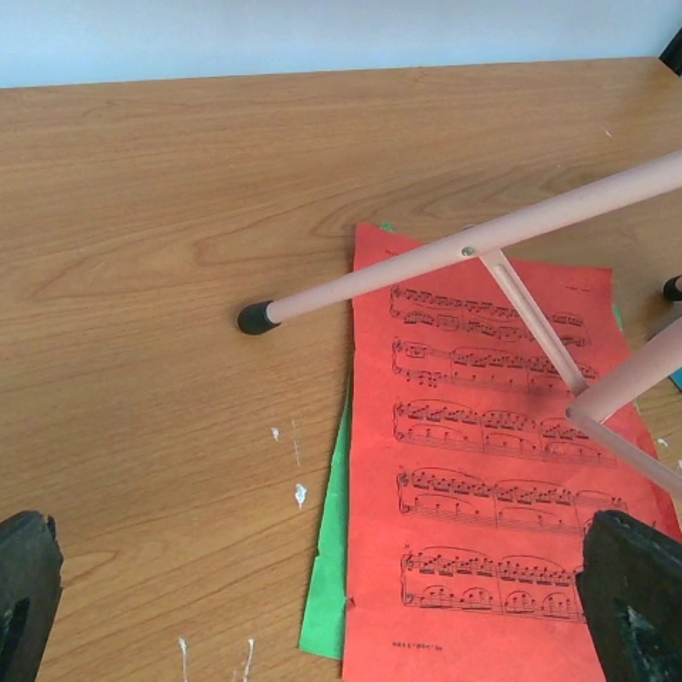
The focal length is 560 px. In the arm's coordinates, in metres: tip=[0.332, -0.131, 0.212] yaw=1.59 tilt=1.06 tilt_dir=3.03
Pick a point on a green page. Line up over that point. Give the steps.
Green page: pixel (326, 603)
Where the gripper would land: (221, 662)
Offset right in the picture: about 0.050 m
Offset up in the picture: about 0.027 m
Picture right, in the arm's axes = (cos(yaw), sin(yaw)) = (cos(1.59), sin(1.59)) = (-0.019, 1.000)
Picture up, in the arm's axes = (-sin(yaw), cos(yaw)) = (-1.000, -0.019)
Move = offset right * picture right + offset up * picture up = 0.050 * (-0.019, 1.000) + 0.027 * (-1.000, -0.019) = (-0.028, 0.049) m
New position = tip + move = (0.332, -0.131) + (-0.028, 0.049) = (0.304, -0.082) m
Length of the move = sqrt((-0.028)^2 + 0.049^2) = 0.056 m
Lined up before moving (within 0.02 m)? 0.056 >= 0.02, so no
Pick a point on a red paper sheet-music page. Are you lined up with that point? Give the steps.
Red paper sheet-music page: pixel (478, 489)
Where the gripper would land: (221, 662)
Offset right in the picture: about 0.143 m
Offset up in the picture: about 0.093 m
Picture right, in the arm's axes = (cos(yaw), sin(yaw)) = (cos(1.59), sin(1.59)) = (-0.019, 1.000)
Picture up, in the arm's axes = (-sin(yaw), cos(yaw)) = (-1.000, -0.019)
Move = offset right * picture right + offset up * picture up = 0.143 * (-0.019, 1.000) + 0.093 * (-1.000, -0.019) = (-0.096, 0.141) m
New position = tip + move = (0.332, -0.131) + (-0.096, 0.141) = (0.236, 0.010) m
Length of the move = sqrt((-0.096)^2 + 0.141^2) = 0.171 m
Lined up (within 0.02 m)? 0.171 >= 0.02, so no
